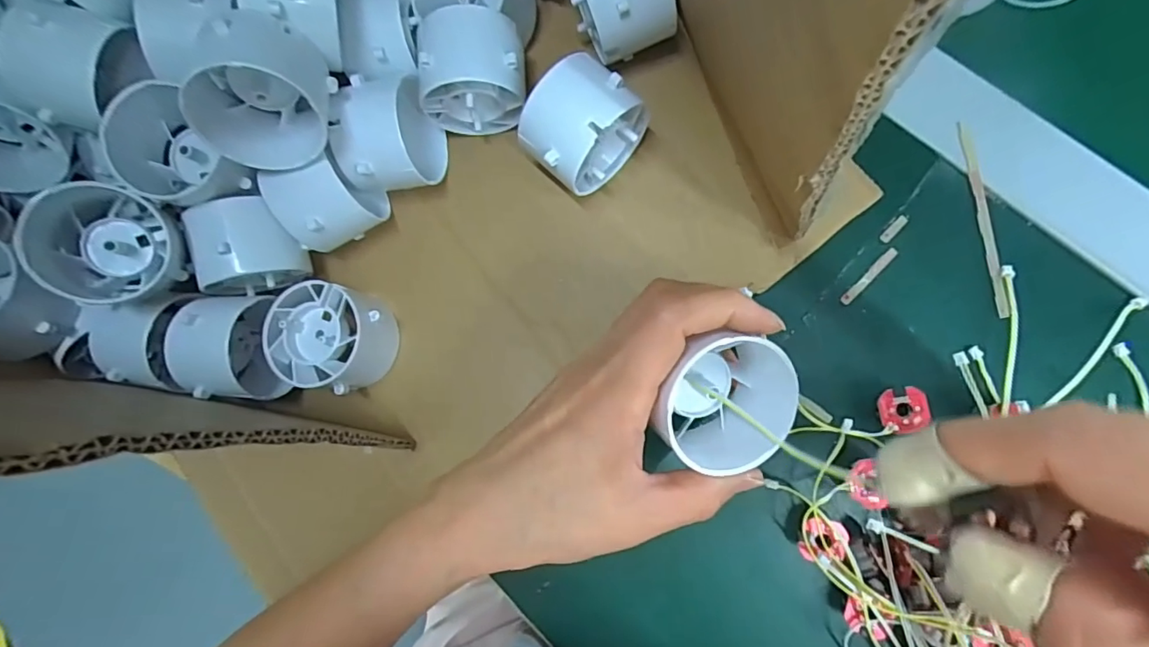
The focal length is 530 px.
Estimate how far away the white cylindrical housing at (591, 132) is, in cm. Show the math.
Endpoints: (621, 76), (543, 166)
Real size ≈ 5.4 cm
Size in the image = √((621 − 543)² + (166 − 76)²) = 119 px
Depth = focal length × real size / size in the image = 530 × 5.4 / 119 = 24.1 cm
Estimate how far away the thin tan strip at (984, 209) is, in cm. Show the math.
Endpoints: (962, 122), (1006, 318)
Real size ≈ 9.0 cm
Size in the image = √((1006 − 962)² + (318 − 122)²) = 201 px
Depth = focal length × real size / size in the image = 530 × 9.0 / 201 = 23.7 cm
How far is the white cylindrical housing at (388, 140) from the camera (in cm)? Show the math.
Endpoints: (328, 137), (447, 137)
Real size ≈ 5.7 cm
Size in the image = 447 − 328 = 119 px
Depth = focal length × real size / size in the image = 530 × 5.7 / 119 = 25.4 cm
